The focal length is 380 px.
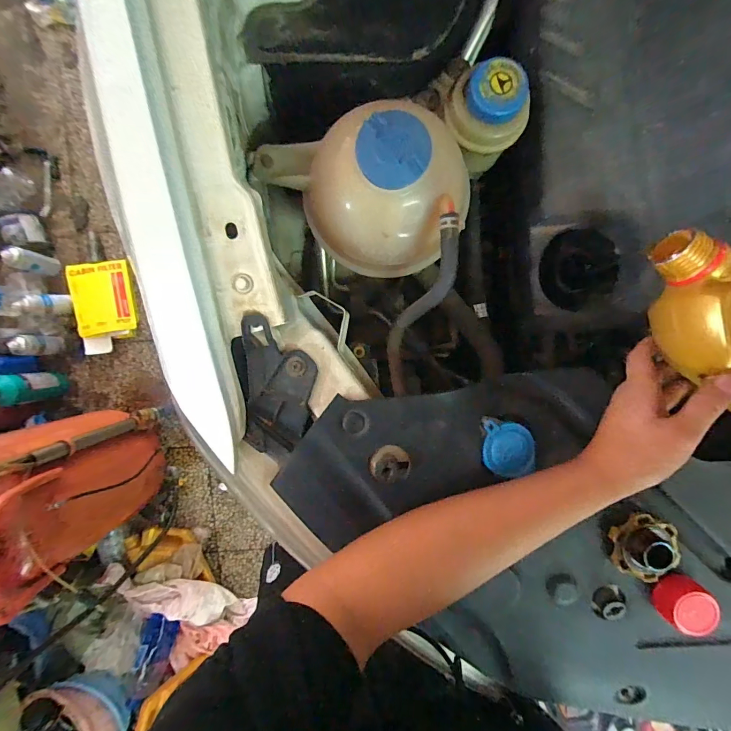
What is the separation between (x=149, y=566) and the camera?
118.1 cm

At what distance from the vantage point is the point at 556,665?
394mm

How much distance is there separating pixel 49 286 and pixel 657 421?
1629 mm

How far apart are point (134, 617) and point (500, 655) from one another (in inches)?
51.35

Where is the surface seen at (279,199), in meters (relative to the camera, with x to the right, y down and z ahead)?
(-0.118, -0.226, 0.514)

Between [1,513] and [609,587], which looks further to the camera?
[1,513]

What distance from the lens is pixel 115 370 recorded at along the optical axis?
1.325 meters

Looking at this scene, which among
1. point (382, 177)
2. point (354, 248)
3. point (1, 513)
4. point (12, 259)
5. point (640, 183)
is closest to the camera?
point (382, 177)

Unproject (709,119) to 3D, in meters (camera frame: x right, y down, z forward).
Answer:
(0.351, -0.252, 0.393)

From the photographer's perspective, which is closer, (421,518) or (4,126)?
(421,518)

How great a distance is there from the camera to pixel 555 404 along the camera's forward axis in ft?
1.274

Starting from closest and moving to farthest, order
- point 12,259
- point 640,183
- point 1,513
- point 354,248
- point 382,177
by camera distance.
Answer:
point 382,177 < point 354,248 < point 640,183 < point 1,513 < point 12,259

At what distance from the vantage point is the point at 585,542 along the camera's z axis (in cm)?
38.2

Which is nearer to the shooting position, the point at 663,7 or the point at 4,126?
the point at 663,7

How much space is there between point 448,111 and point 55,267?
56.62 inches

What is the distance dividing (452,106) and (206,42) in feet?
0.765

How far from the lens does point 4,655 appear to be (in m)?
1.082

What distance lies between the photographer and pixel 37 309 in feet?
3.968

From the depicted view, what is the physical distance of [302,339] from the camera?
35.3 cm

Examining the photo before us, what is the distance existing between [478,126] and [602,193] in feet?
0.525

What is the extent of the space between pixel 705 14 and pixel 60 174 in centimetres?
175.6

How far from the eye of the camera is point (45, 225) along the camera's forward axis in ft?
4.222

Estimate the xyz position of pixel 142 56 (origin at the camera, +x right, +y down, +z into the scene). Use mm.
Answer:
(-172, -237, 289)
